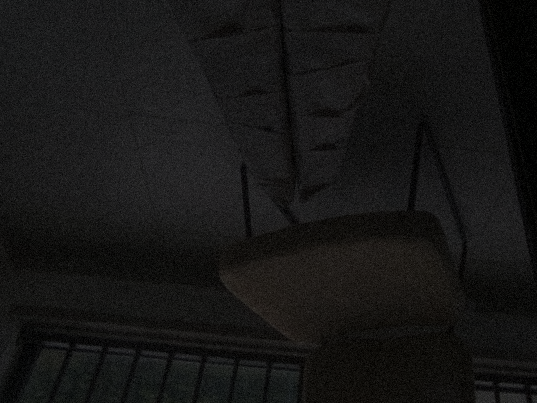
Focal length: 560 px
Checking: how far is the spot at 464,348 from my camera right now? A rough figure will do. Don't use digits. one hundred sixty centimetres
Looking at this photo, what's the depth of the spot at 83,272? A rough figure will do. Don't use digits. two hundred twenty-nine centimetres
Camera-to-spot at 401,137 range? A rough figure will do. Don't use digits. one hundred fifty-seven centimetres
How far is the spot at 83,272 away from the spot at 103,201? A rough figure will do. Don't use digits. forty-three centimetres
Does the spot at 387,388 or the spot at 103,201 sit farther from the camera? the spot at 103,201
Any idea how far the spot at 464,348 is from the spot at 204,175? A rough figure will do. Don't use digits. ninety-six centimetres
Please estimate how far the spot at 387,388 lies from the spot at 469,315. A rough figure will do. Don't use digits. sixty-two centimetres
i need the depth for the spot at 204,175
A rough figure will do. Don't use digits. one hundred eighty-three centimetres
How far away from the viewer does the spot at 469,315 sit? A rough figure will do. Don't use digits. two hundred nine centimetres
